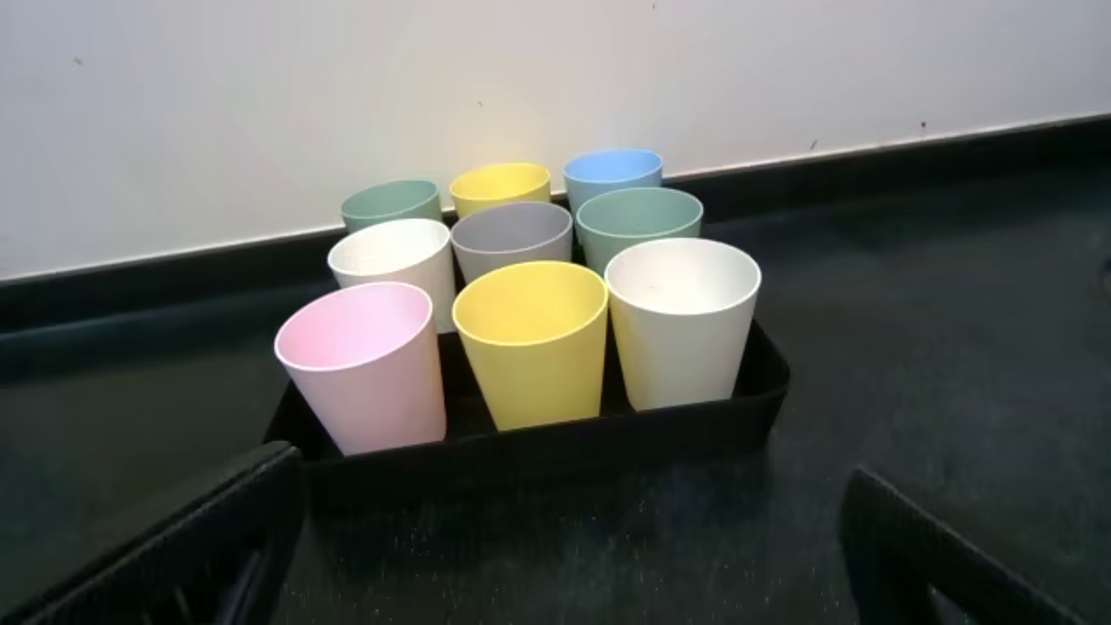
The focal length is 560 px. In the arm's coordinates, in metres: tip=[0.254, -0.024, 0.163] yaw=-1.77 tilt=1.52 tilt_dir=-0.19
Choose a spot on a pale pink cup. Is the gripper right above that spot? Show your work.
Pale pink cup: at (361, 363)
Where the gripper would land: below the picture
Gap right in the picture: about -0.092 m
Gap up in the picture: about 0.125 m
Picture right, in the arm's axes = (cos(yaw), sin(yaw)) = (cos(-1.77), sin(-1.77)) = (-0.198, -0.980)
Picture up, in the arm's axes = (-sin(yaw), cos(yaw)) = (0.980, -0.198)
Move = gap right * picture right + gap up * picture up = -0.092 * (-0.198, -0.980) + 0.125 * (0.980, -0.198) = (0.141, 0.065) m
New position = tip + move = (0.254, -0.024) + (0.141, 0.065) = (0.395, 0.041) m
Distance to move = sqrt(0.141^2 + 0.065^2) = 0.155 m
Lined up (within 0.02 m)? 0.155 >= 0.02, so no
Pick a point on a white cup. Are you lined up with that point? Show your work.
White cup: at (683, 322)
Where the gripper would land: below the picture
Gap right in the picture: about 0.044 m
Gap up in the picture: about 0.145 m
Picture right, in the arm's axes = (cos(yaw), sin(yaw)) = (cos(-1.77), sin(-1.77)) = (-0.198, -0.980)
Picture up, in the arm's axes = (-sin(yaw), cos(yaw)) = (0.980, -0.198)
Move = gap right * picture right + gap up * picture up = 0.044 * (-0.198, -0.980) + 0.145 * (0.980, -0.198) = (0.133, -0.072) m
New position = tip + move = (0.254, -0.024) + (0.133, -0.072) = (0.387, -0.096) m
Distance to move = sqrt(0.133^2 + (-0.072)^2) = 0.151 m
Lined up (within 0.02 m)? 0.151 >= 0.02, so no
